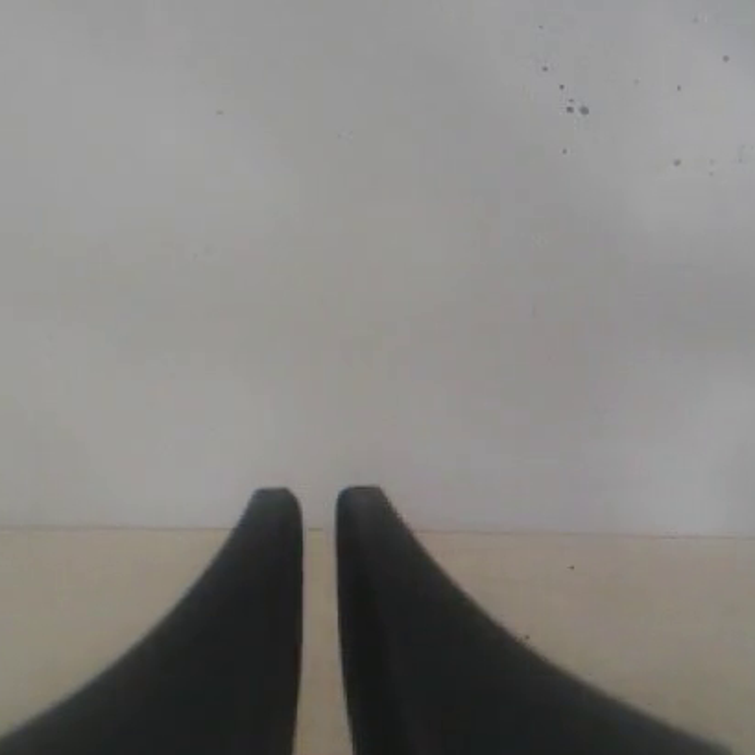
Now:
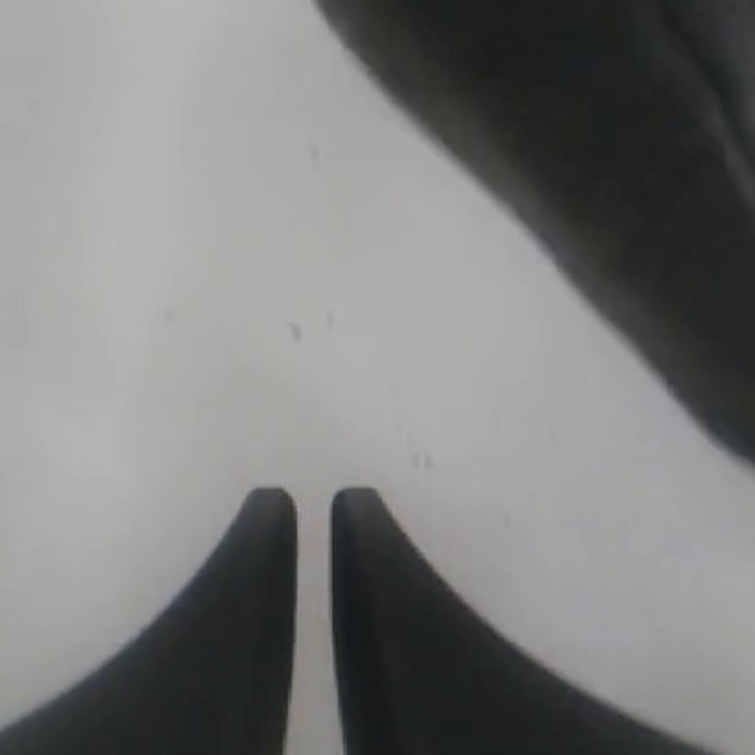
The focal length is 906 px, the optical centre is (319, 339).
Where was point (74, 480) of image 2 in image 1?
[238, 173]
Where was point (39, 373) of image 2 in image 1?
[187, 62]
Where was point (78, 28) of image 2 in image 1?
out of view
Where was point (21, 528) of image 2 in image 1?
[194, 227]
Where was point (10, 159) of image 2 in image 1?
out of view
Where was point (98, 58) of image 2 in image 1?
out of view
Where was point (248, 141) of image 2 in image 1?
out of view
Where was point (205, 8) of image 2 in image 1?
out of view
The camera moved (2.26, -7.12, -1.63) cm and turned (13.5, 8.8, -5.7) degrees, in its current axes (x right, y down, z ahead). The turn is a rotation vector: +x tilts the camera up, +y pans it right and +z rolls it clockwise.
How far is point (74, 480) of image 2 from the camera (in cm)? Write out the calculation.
Match in image 1: (238, 173)
Lens distortion: small
With the camera's turn undone = (238, 173) rotated by (-13.5, -8.8, 5.7) degrees = (103, 373)
Shift in y = 373 − 480 = -107 px
Pixels from centre = 373 − 339 = 34 px
Depth = (focal length × move down − pixels from centre × move ahead) / shift = (906 × (-7.12) − 34 × (-1.63)) / (-107) = (-6450.72 − (-55.42)) / (-107) = -6395.3 / (-107) = 59.8 cm
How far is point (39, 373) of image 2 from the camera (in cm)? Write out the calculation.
Match in image 1: (187, 62)
Lens distortion: small
With the camera's turn undone = (187, 62) rotated by (-13.5, -8.8, 5.7) degrees = (67, 260)
Shift in y = 260 − 373 = -113 px
Pixels from centre = 260 − 339 = -79 px
Depth = (focal length × move down − pixels from centre × move ahead) / shift = (906 × (-7.12) − (-79) × (-1.63)) / (-113) = (-6450.72 − 128.77) / (-113) = -6579.49 / (-113) = 58.2 cm
